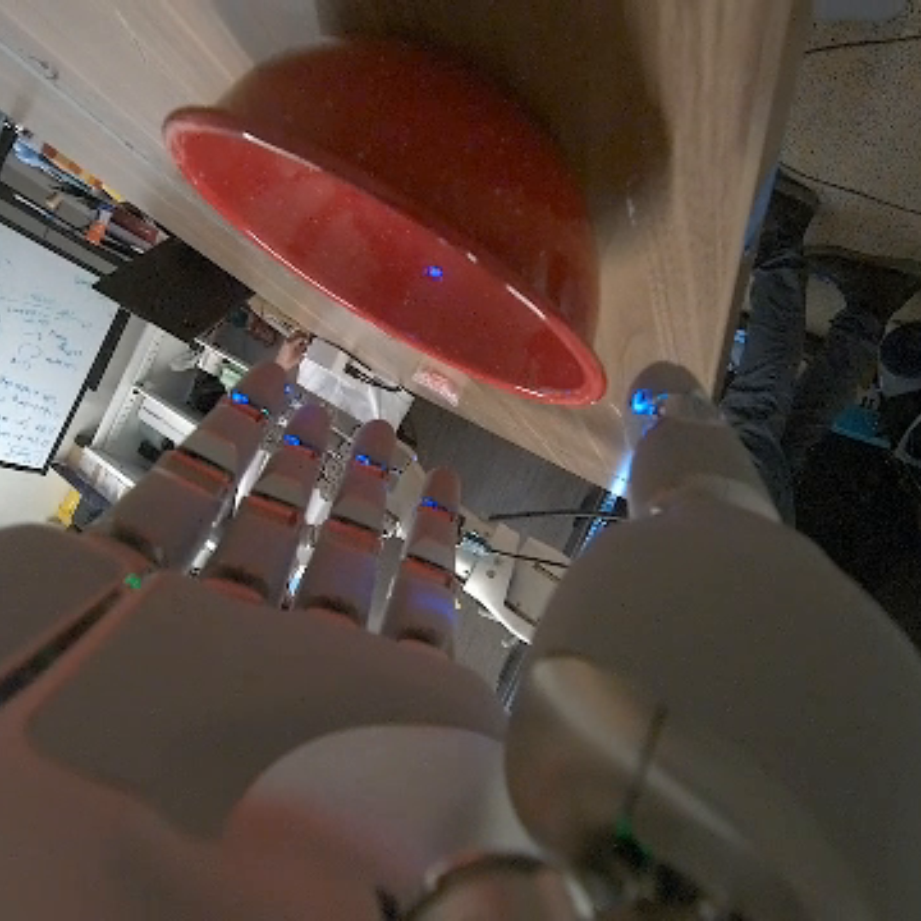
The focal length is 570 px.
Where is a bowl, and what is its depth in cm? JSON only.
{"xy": [364, 154], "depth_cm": 13.1}
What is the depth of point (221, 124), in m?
0.14
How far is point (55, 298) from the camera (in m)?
2.05
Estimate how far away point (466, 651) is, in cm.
230.8
